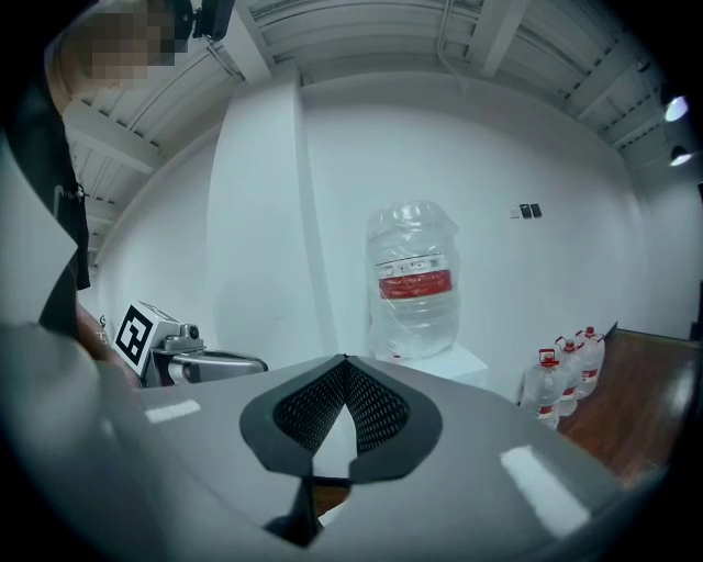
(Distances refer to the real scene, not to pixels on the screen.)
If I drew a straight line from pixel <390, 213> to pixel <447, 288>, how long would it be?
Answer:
around 0.256m
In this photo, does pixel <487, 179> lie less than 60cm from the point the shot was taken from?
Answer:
nope
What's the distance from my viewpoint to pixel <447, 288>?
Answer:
around 0.408m
